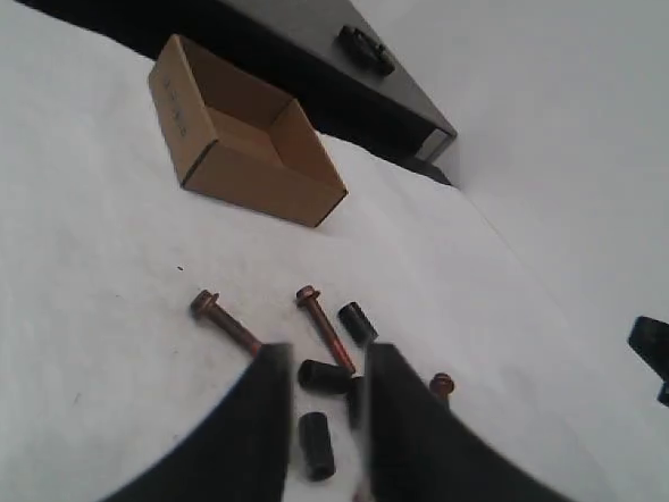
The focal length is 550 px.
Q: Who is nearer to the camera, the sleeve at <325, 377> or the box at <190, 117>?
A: The closer one is the sleeve.
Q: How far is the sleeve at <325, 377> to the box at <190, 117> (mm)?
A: Straight line: 239 mm.
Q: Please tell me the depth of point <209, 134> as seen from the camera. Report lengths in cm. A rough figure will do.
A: Approximately 43 cm.
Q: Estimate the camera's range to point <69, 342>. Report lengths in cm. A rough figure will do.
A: I'd estimate 29 cm.
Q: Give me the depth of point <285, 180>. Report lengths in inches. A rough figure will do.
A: Close to 19 in.
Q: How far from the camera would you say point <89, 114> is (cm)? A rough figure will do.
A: Roughly 44 cm from the viewpoint.
